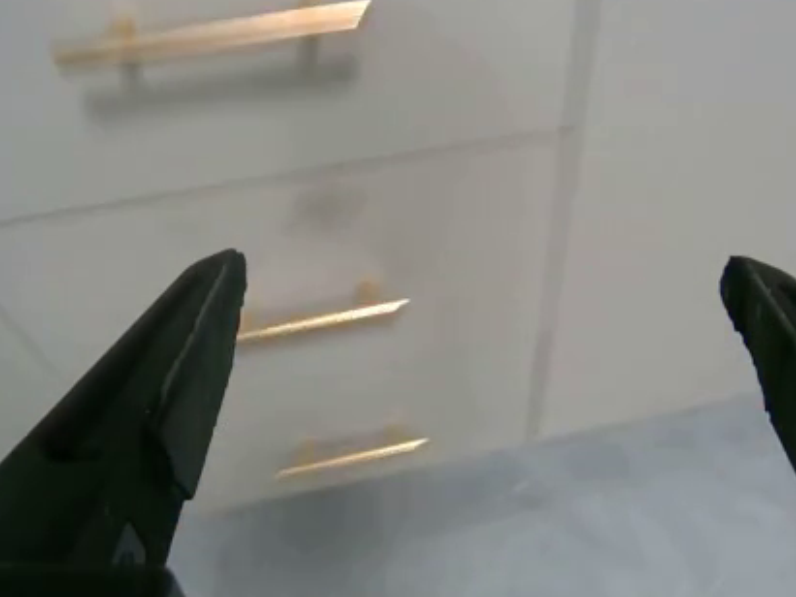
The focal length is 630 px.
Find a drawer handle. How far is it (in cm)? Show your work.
Pixel: (128, 47)
Edges: (61, 46), (359, 24)
Span in pixels = √((359 − 61)² + (46 − 24)²) = 299 px
Physical span ≈ 17.4 cm
Depth = focal length × physical span ÷ span in pixels = 630 × 17.4 ÷ 299 = 36.7 cm
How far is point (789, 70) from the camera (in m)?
0.491
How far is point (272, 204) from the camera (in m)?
0.479
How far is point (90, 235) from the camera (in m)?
0.456
